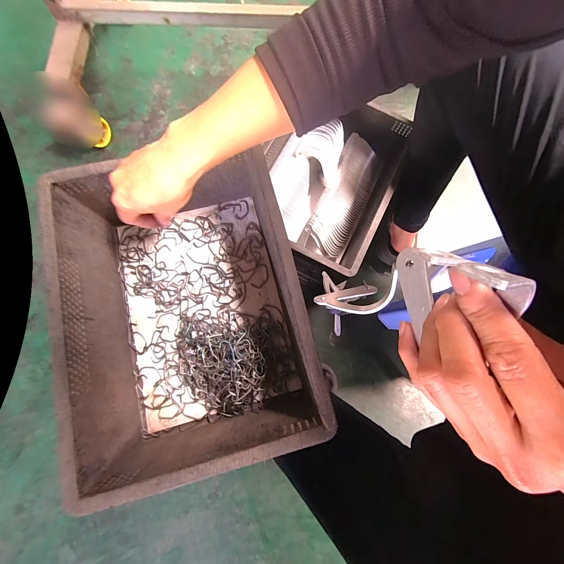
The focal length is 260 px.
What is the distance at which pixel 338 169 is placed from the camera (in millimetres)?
544

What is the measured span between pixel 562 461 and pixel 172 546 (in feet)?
2.355

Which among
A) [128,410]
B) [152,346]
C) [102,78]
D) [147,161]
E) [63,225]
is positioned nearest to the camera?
[147,161]

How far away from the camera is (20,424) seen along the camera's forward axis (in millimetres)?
564

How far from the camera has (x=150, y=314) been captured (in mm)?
366

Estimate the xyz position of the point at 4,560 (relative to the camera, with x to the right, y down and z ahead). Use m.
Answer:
(-0.545, 0.547, 0.509)

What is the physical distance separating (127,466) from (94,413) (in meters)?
0.065

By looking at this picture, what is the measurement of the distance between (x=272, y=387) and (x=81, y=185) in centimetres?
33.6

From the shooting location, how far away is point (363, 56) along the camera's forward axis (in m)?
0.185

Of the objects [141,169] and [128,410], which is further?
[128,410]

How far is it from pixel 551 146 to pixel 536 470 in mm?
376

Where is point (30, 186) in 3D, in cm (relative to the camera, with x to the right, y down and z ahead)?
(-66.9, -25.5, 69.0)

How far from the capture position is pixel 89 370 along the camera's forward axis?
27.2 centimetres

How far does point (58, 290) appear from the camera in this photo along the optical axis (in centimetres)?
26.1

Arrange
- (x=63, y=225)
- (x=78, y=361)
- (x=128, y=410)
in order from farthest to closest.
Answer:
(x=128, y=410)
(x=63, y=225)
(x=78, y=361)

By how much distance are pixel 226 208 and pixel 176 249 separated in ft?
0.326

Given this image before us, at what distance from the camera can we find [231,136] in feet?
0.718

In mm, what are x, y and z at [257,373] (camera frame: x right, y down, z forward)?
(-32, 119, 336)

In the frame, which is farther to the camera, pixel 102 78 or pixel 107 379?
pixel 102 78

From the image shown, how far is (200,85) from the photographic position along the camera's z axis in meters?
0.787

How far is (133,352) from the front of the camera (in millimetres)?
355

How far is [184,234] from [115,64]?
0.755 m

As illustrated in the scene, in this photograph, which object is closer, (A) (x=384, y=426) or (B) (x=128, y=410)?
(B) (x=128, y=410)
